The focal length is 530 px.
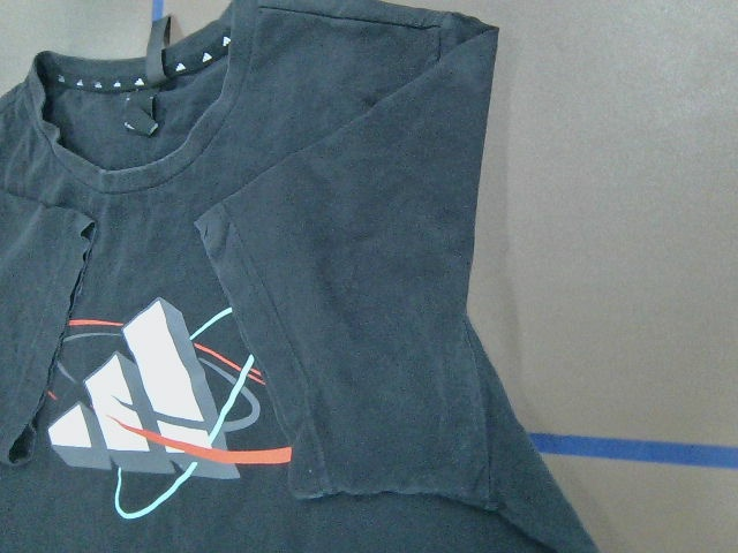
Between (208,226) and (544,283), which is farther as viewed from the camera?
(208,226)

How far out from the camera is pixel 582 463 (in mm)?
257

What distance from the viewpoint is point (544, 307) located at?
27.0 centimetres

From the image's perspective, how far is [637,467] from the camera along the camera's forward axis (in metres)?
0.250

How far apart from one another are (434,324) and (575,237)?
0.084m

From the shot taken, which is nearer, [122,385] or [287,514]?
[287,514]

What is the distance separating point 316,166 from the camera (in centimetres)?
32.1

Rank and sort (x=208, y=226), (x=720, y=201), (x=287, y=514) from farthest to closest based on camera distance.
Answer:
1. (x=208, y=226)
2. (x=287, y=514)
3. (x=720, y=201)

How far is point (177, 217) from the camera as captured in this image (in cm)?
35.7

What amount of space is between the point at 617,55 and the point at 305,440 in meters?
0.264

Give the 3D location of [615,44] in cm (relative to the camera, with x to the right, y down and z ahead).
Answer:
(12.4, -11.7, 27.0)

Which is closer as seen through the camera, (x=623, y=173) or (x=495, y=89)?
(x=623, y=173)

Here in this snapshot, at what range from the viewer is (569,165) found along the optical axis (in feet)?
0.896

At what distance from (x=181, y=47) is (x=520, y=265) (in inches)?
10.72

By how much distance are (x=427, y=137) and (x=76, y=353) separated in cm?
28.7

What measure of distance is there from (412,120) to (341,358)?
140 mm

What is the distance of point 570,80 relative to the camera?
10.90 inches

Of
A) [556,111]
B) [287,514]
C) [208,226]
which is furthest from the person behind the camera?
[208,226]

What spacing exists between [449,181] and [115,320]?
0.247m

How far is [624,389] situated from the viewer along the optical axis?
10.02 inches

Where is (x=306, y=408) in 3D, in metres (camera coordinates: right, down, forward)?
(-0.037, 0.077, 0.306)

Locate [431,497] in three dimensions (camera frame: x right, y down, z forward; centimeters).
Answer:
(3.2, 11.7, 28.0)

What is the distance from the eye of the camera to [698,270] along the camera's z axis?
248 mm
